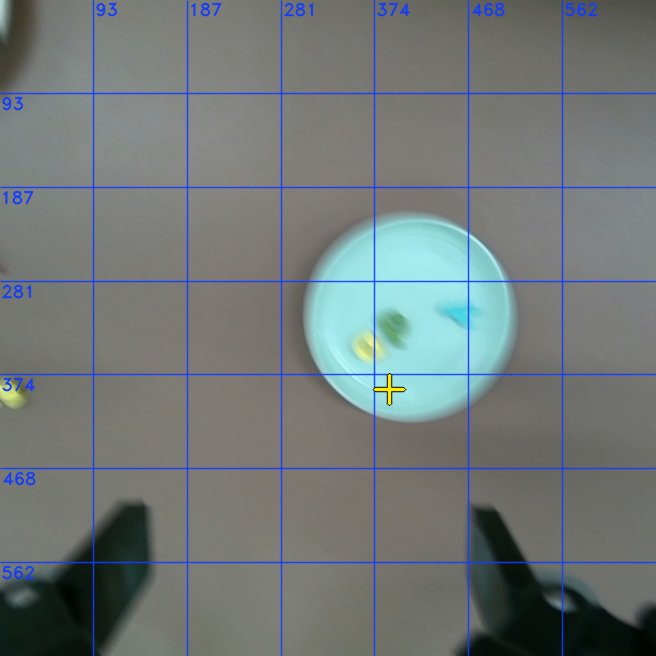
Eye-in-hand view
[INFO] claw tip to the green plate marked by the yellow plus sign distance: 391 millimeters
